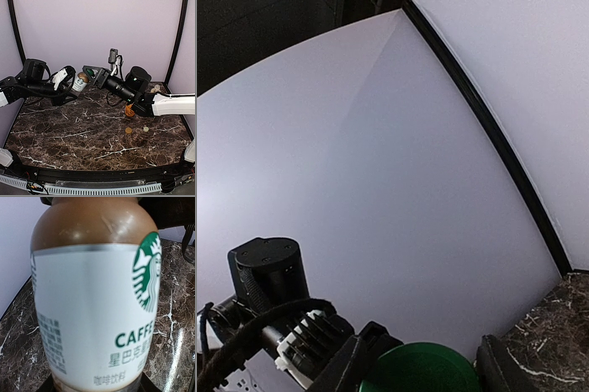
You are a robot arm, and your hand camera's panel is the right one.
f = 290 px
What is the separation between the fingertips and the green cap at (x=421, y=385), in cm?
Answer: About 1.6 cm straight-line.
